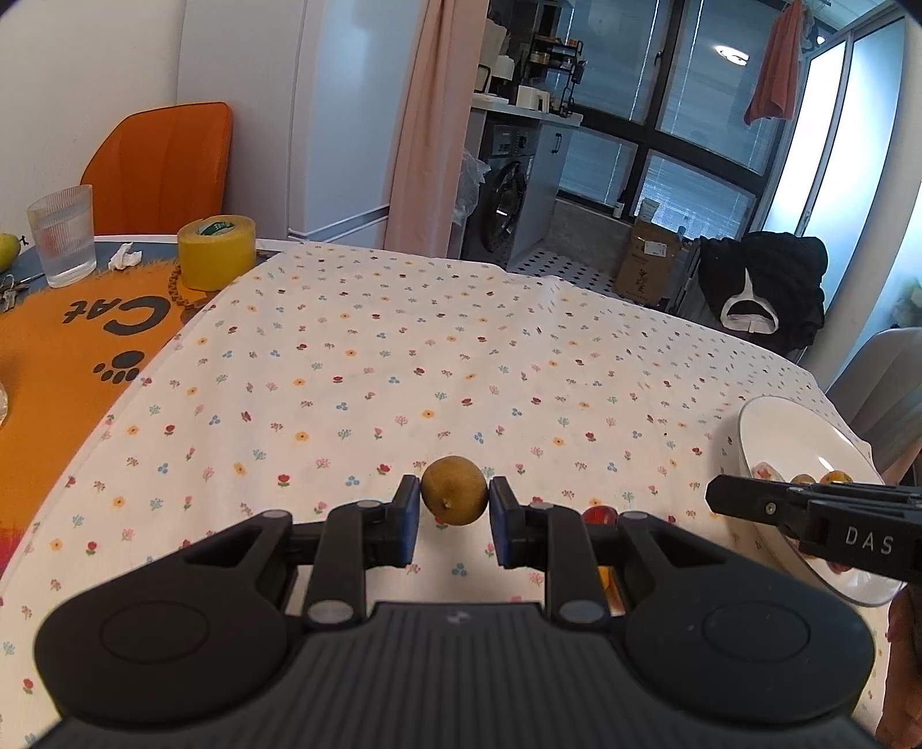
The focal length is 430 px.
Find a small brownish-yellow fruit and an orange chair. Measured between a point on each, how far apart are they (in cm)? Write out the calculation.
Small brownish-yellow fruit: at (453, 490), depth ≈ 14.8 cm
Orange chair: at (162, 162), depth ≈ 71.0 cm
Offset in the image plane ≈ 86.9 cm
Depth offset = 71.0 − 14.8 = 56.2 cm
Total distance = √(offset in the image plane² + depth offset²) = √(86.9² + 56.2²) = 103.5 cm
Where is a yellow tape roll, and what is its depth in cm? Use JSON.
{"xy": [216, 251], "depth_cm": 33.0}
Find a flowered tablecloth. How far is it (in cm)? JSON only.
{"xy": [404, 358], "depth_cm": 31.0}
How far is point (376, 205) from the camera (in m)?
1.035
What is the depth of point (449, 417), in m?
0.267
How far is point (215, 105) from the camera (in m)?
0.692
